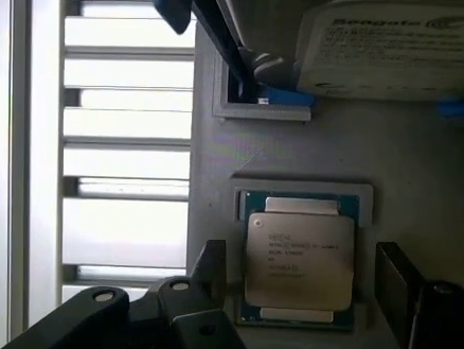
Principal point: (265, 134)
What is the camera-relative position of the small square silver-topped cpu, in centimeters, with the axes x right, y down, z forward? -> (1.3, 4.7, 16.2)
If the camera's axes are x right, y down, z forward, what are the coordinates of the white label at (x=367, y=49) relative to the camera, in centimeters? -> (1.9, -1.6, 7.8)
